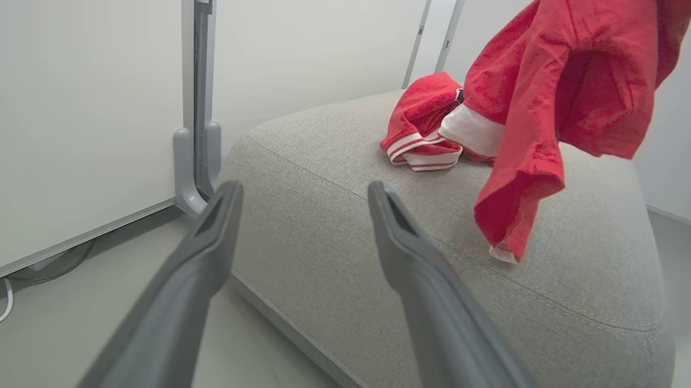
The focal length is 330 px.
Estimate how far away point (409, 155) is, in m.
0.385
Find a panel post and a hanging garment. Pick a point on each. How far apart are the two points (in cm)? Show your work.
Panel post: at (197, 137), depth ≈ 74.1 cm
Hanging garment: at (569, 68), depth ≈ 22.6 cm
Difference in the image plane ≈ 44.1 cm
Depth difference = 74.1 - 22.6 = 51.5 cm
Total distance = √(difference in the image plane² + depth difference²) = √(44.1² + 51.5²) = 67.8 cm
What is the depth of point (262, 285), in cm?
47.4
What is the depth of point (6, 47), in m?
0.416
